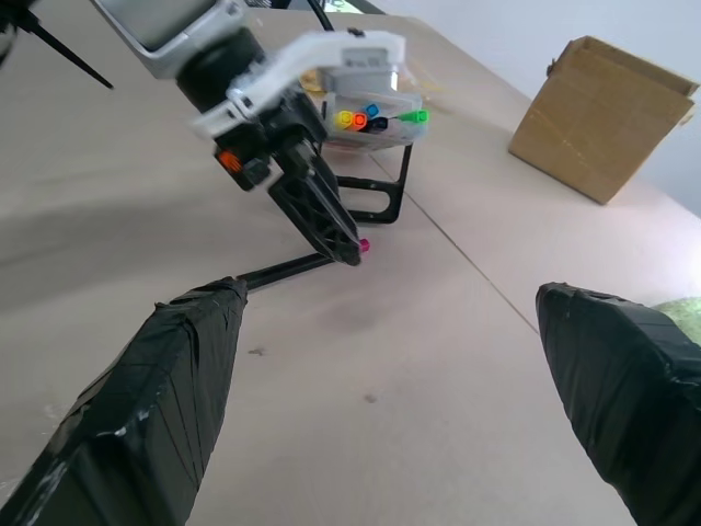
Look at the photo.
Please determine how far apart point 369,37 and the brown cardboard box at 604,115 are.
approx 0.347m
